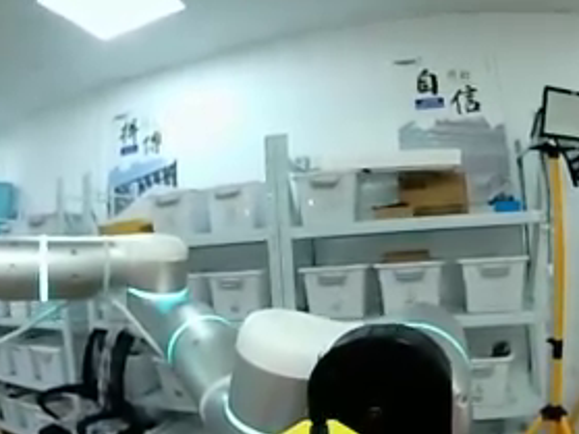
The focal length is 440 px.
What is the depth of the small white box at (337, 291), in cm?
190.7
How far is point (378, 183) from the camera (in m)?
2.218
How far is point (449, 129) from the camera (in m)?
2.236
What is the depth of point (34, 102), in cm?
286.4
